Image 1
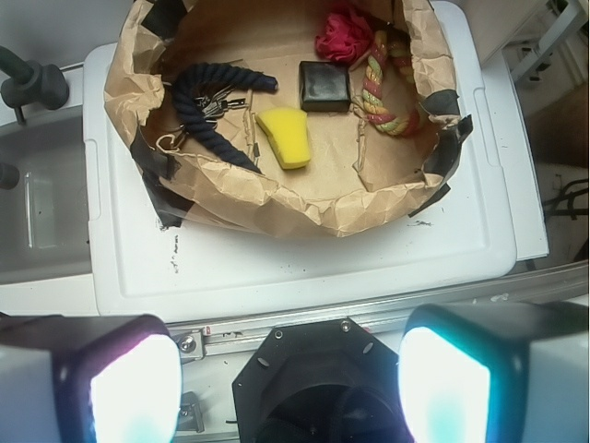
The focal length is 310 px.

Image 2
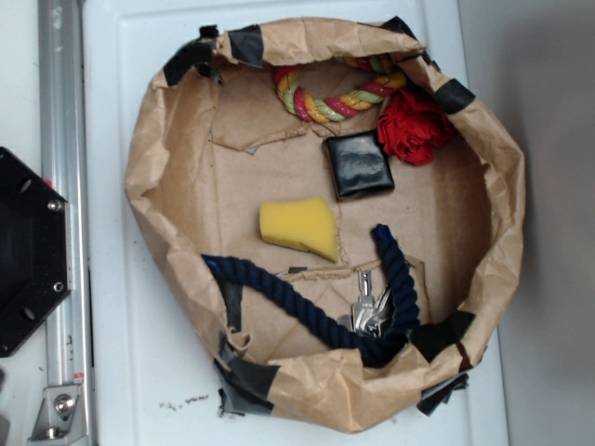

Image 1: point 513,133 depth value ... 29.2 centimeters
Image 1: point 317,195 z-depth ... 29.1 centimeters
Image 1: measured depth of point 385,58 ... 28.0 centimeters
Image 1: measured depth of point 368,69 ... 28.3 centimeters
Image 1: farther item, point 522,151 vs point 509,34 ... point 522,151
